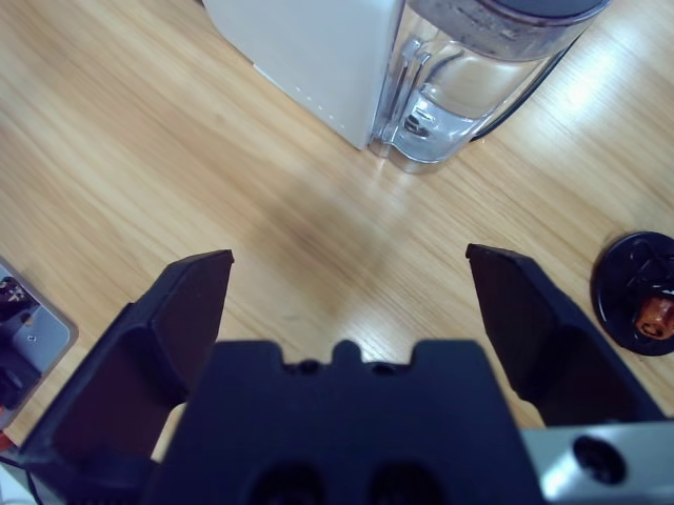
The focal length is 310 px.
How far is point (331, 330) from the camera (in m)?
0.266
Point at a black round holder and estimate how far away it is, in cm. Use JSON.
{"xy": [637, 288], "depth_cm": 26.7}
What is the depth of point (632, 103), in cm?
29.3
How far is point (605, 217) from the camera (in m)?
0.283
